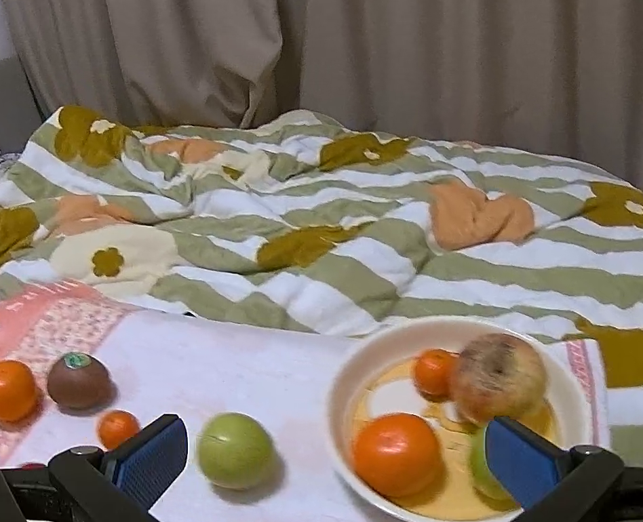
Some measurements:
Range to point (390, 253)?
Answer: Its depth is about 84.2 cm.
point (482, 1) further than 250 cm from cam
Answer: No.
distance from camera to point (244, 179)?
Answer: Roughly 119.6 cm from the viewpoint.
